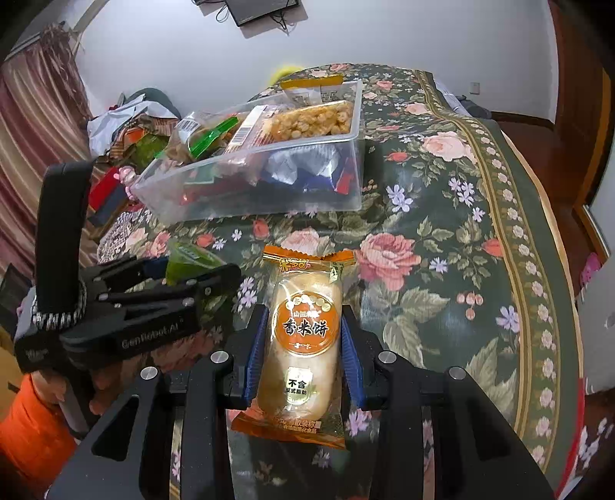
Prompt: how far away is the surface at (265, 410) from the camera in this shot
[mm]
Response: 88 millimeters from the camera.

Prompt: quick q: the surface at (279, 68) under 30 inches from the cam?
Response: no

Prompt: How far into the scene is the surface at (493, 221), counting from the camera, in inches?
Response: About 6 inches from the camera.

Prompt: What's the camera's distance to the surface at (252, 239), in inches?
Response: Estimated at 9 inches.

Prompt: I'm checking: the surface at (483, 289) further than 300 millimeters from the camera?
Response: no

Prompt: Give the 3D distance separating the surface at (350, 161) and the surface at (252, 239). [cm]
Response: About 11 centimeters, straight-line.

